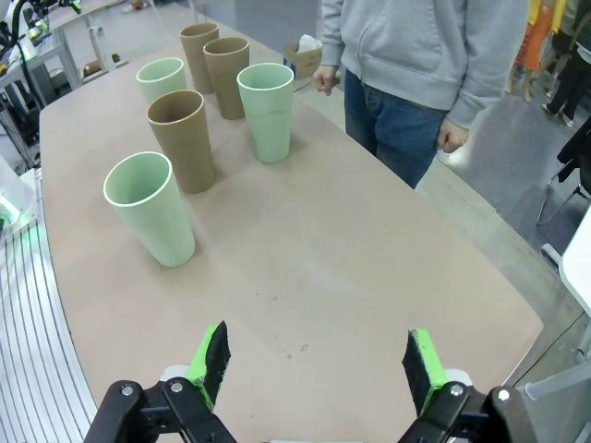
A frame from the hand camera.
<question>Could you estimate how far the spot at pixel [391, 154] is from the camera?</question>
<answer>85.1 cm</answer>
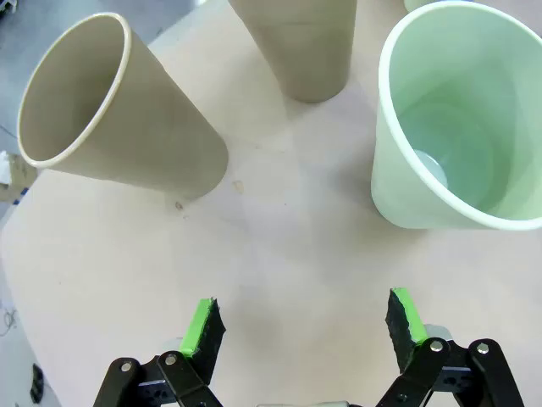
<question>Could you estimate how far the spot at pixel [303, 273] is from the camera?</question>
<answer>24.1 cm</answer>
